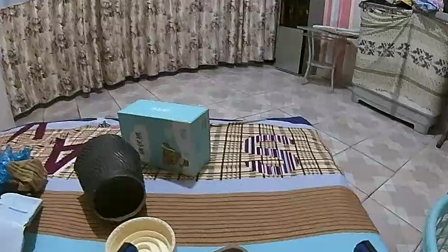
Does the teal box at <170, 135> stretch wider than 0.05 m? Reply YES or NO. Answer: YES.
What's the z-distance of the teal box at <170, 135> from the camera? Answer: It's roughly 29.0 cm from the lens.
